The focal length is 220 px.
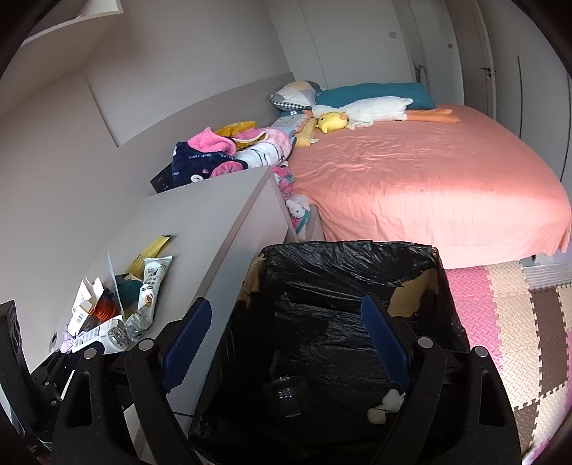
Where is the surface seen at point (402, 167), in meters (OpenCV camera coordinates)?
(0.508, -0.319, 0.824)

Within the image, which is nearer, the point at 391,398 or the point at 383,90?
the point at 391,398

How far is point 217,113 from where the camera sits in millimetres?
1011

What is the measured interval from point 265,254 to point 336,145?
98.0cm

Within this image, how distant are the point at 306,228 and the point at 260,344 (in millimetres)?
429

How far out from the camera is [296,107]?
161.9 cm

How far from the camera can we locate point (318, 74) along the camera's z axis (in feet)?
7.20

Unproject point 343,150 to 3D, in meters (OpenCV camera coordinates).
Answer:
(0.306, -0.484, 1.081)

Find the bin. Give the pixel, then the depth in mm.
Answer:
(350,258), 358 mm

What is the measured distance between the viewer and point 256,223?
413mm

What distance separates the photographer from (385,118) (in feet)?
4.10

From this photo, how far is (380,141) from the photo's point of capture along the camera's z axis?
105.0 centimetres

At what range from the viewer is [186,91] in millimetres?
782

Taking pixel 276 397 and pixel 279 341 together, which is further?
pixel 279 341

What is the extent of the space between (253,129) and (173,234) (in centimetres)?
75.6

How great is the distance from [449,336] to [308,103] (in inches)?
74.05

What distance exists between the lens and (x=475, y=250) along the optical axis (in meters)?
0.72

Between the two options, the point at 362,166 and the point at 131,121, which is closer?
the point at 131,121
